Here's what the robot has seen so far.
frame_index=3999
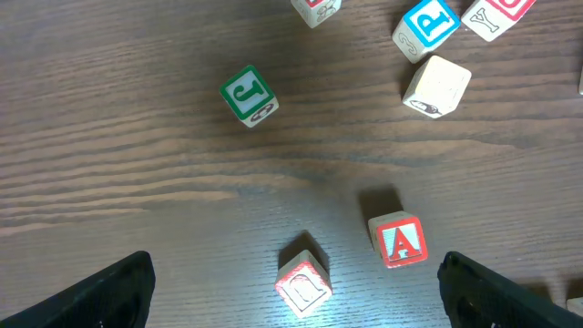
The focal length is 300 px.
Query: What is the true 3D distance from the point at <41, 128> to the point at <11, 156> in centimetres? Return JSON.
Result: {"result_cm": 3.5}
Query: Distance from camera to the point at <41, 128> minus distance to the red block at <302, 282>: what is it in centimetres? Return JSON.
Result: {"result_cm": 4.5}
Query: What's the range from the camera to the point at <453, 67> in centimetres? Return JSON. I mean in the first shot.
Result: {"result_cm": 20.0}
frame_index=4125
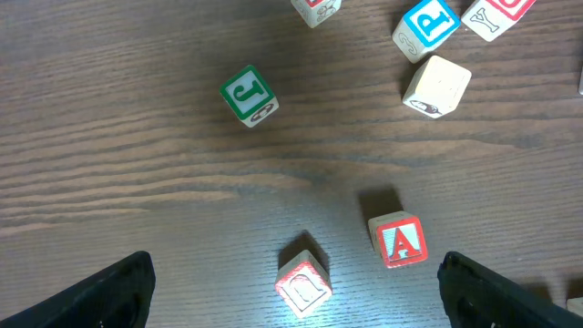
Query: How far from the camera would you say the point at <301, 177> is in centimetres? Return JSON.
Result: {"result_cm": 23.6}
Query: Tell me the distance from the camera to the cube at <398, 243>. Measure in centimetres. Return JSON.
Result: {"result_cm": 20.0}
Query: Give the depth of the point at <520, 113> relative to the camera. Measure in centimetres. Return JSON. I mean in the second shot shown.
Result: {"result_cm": 22.9}
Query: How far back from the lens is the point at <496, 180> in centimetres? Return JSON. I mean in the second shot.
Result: {"result_cm": 22.8}
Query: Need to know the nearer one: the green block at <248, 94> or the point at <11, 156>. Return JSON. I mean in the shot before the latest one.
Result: {"result": "green block at <248, 94>"}
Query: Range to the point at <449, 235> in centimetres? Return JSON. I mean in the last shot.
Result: {"result_cm": 22.8}
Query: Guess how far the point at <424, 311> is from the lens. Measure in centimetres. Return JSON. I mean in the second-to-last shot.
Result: {"result_cm": 22.6}
